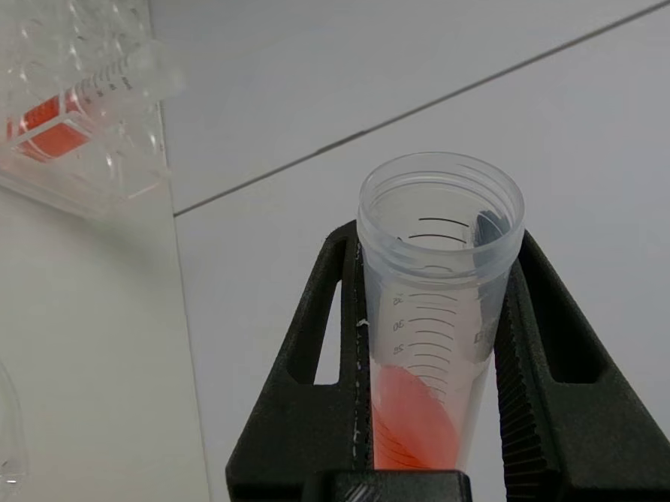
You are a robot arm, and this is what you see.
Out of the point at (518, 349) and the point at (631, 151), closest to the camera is the point at (518, 349).
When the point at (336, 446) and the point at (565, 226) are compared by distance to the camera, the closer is the point at (336, 446).
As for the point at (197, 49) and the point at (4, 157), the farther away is the point at (197, 49).
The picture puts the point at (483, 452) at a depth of 30.8 cm.
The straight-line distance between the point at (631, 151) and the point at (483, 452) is 22.6 cm.
